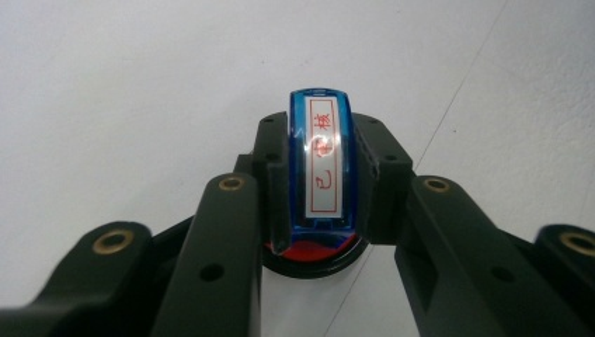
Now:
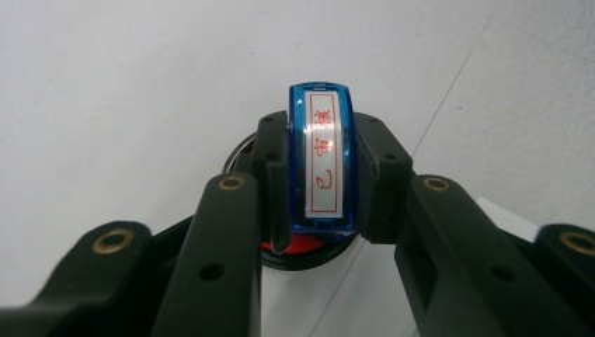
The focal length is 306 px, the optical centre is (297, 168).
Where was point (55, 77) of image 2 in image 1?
[49, 65]
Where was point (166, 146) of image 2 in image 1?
[171, 146]
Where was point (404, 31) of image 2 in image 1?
[406, 57]
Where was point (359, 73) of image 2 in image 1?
[365, 91]
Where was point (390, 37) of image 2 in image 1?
[393, 61]
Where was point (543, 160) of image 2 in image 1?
[525, 183]
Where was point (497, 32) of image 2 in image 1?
[484, 67]
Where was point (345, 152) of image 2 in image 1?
moved
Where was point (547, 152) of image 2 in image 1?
[528, 176]
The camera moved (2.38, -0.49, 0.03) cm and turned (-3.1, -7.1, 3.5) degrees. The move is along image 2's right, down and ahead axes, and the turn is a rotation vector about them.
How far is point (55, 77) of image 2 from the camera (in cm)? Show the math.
Same point in image 1: (49, 65)
Lens distortion: small
Corrected for the turn = (49, 65) rotated by (3.1, 7.1, -3.5) degrees = (97, 69)
Disparity in x = 97 - 55 = 42 px
Pixels from centre = 97 - 297 = -200 px
Depth = (focal length · move right - pixels from centre · move ahead) / disparity = (306 · 2.38 - (-200) · 0.03) / 42 = (728.28 - (-6)) / 42 = 734.28 / 42 = 17.5 cm
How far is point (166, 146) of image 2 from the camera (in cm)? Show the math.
Same point in image 1: (171, 146)
Lens distortion: small
Corrected for the turn = (171, 146) rotated by (3.1, 7.1, -3.5) degrees = (211, 137)
Disparity in x = 211 - 166 = 45 px
Pixels from centre = 211 - 297 = -86 px
Depth = (focal length · move right - pixels from centre · move ahead) / disparity = (306 · 2.38 - (-86) · 0.03) / 45 = (728.28 - (-2.58)) / 45 = 730.86 / 45 = 16.2 cm
